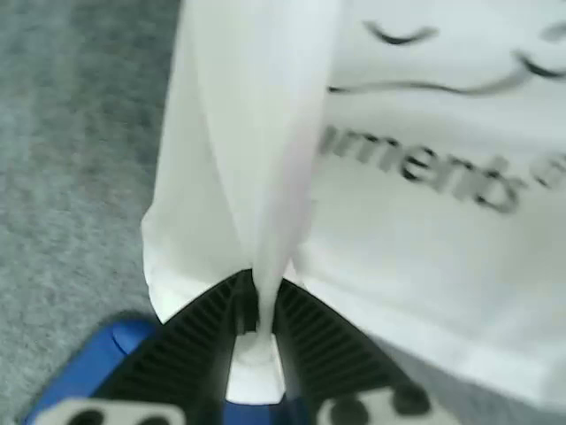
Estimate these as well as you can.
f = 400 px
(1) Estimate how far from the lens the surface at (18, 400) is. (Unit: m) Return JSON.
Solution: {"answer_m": 0.218}
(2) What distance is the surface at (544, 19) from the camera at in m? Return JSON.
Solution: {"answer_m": 0.121}
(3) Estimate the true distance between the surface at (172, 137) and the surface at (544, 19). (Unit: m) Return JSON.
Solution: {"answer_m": 0.129}
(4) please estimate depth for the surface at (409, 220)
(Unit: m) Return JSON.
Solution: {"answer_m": 0.145}
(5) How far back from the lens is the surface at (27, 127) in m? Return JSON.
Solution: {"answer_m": 0.162}
